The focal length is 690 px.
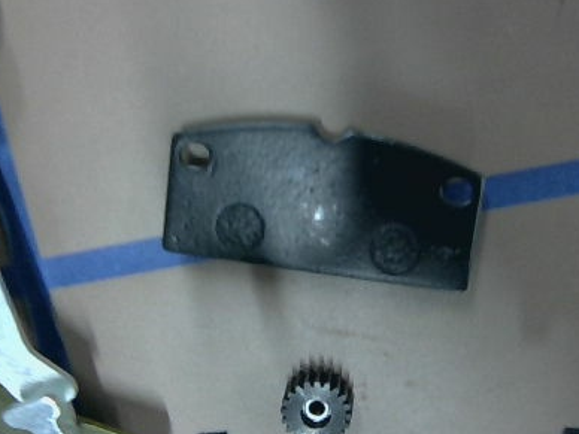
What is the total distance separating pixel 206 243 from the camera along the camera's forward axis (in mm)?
200

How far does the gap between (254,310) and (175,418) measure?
0.143 ft

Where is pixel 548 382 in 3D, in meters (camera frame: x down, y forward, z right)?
(0.051, 0.207, 0.079)

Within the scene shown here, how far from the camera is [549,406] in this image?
8.20 inches

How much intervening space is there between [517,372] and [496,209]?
0.168ft

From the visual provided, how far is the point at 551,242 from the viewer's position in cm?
19.9

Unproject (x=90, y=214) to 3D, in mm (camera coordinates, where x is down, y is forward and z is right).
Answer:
(-1, 212, -59)

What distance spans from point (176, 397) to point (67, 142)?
0.278ft

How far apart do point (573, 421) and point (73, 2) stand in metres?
0.194

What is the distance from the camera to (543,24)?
0.618 feet

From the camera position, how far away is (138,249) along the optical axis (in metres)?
0.213

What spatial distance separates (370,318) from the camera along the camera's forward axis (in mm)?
209

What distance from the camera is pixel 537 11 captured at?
0.188m

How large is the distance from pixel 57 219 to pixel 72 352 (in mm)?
42

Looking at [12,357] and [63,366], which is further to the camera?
[63,366]

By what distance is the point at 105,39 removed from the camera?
0.203 metres

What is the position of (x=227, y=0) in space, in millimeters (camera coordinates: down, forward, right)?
(-61, 197, -17)

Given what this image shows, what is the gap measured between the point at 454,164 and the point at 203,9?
0.274 ft

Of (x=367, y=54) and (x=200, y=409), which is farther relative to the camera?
(x=200, y=409)

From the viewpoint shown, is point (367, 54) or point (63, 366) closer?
point (367, 54)

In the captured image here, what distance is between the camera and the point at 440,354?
209 mm
